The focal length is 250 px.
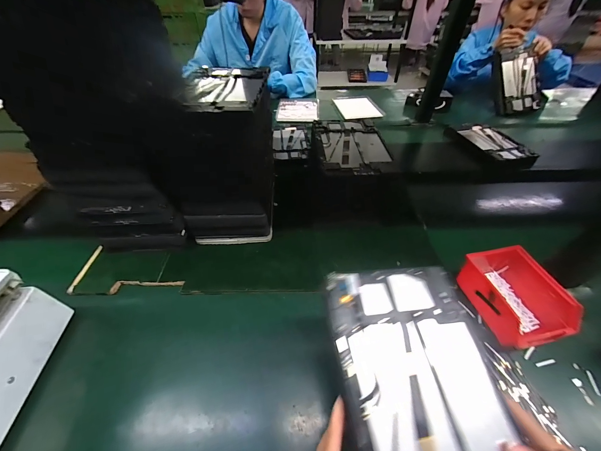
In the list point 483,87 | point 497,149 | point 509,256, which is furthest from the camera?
point 483,87

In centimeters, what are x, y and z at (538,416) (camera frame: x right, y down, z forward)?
(32.0, 25.7, 33.9)

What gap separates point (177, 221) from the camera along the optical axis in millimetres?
478

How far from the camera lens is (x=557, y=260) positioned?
808 mm

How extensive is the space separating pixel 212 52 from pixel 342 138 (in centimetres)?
112.0

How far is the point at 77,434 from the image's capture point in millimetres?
336

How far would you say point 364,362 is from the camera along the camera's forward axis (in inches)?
9.55

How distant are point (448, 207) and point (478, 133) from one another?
0.307 m

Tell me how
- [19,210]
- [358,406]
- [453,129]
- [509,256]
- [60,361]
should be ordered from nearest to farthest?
[358,406]
[60,361]
[509,256]
[19,210]
[453,129]

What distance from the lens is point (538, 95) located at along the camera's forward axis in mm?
1167

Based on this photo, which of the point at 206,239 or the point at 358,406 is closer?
the point at 358,406

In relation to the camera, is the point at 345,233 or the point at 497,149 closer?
the point at 345,233

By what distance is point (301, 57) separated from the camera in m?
1.210

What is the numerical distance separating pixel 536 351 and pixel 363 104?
1039mm

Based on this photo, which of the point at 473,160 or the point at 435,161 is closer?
the point at 473,160

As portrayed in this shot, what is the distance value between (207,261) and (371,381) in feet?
1.183

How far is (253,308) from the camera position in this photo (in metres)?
0.437

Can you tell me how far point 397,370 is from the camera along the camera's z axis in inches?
9.54

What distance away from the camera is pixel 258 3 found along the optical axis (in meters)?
1.094

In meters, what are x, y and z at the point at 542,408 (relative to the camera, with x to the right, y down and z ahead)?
(0.328, 0.248, 0.342)

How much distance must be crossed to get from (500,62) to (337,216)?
1139 millimetres

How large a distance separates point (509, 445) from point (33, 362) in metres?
0.575

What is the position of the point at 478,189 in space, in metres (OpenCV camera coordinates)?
(0.652, -0.133, 0.925)
